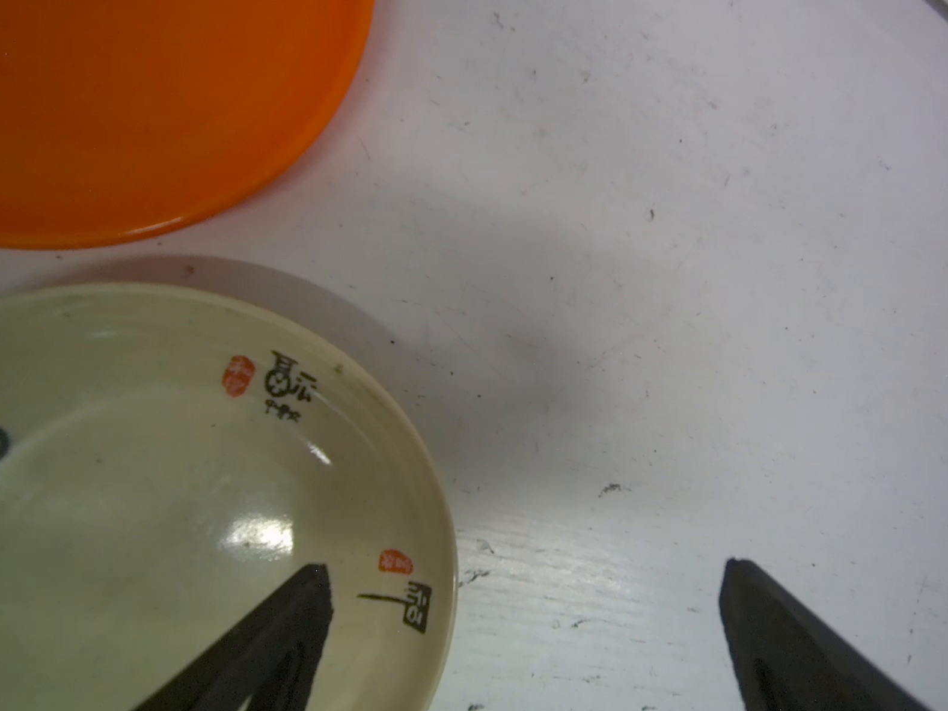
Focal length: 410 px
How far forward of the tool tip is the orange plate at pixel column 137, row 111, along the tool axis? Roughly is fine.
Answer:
roughly 5 cm
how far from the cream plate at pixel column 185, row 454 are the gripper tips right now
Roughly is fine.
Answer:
roughly 10 cm
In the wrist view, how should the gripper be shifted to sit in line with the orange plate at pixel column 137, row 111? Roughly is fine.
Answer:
10 cm to the left, 9 cm up
